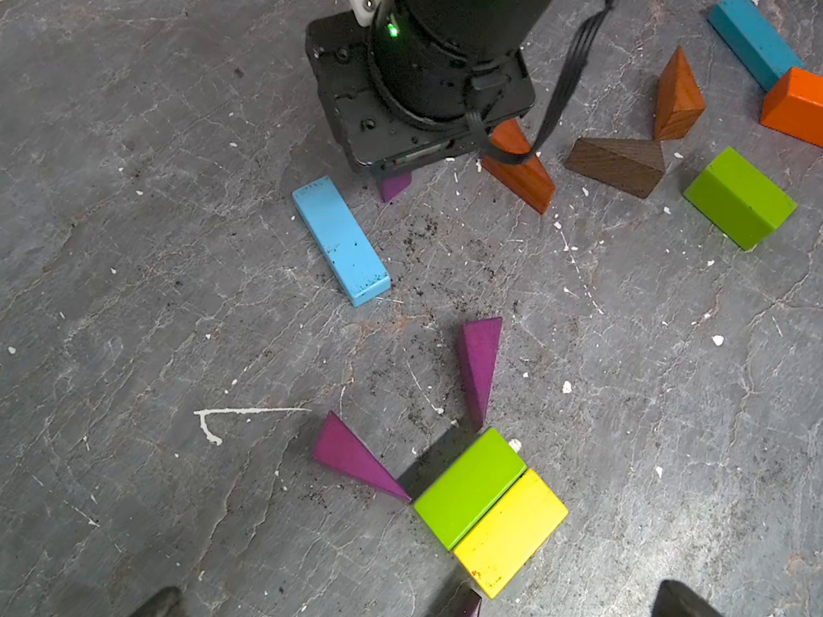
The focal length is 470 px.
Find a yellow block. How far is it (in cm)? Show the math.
Position in the image: (516, 526)
Opposite edges: (471, 576), (550, 490)
Size in pixels = sqrt((550 - 471)^2 + (576 - 490)^2) = 117 px
Physical size: about 5.8 cm
Depth = focal length * physical size / size in pixels = 470 * 5.8 / 117 = 23.3 cm
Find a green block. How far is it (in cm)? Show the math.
Position in the image: (735, 194)
Opposite edges: (706, 168), (773, 230)
Size in pixels = sqrt((773 - 706)^2 + (230 - 168)^2) = 91 px
Physical size: about 5.9 cm
Depth = focal length * physical size / size in pixels = 470 * 5.9 / 91 = 30.5 cm
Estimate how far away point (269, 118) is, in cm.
35.0
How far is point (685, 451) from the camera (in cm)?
29.0
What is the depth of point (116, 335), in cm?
29.2
